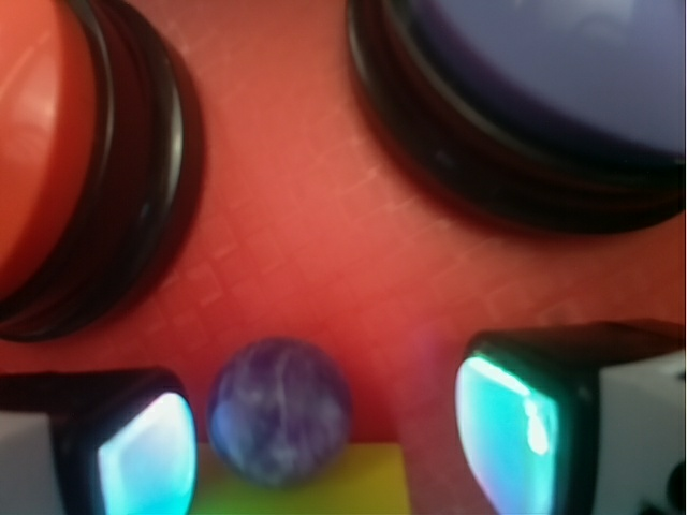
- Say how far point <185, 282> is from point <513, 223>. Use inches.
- About 2.7 inches
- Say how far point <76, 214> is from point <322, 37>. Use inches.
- About 2.5 inches
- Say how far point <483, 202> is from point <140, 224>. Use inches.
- About 2.6 inches
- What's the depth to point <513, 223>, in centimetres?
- About 6.5 centimetres
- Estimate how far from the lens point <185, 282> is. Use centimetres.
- About 8.0 centimetres
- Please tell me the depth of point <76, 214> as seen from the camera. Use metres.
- About 0.057 metres
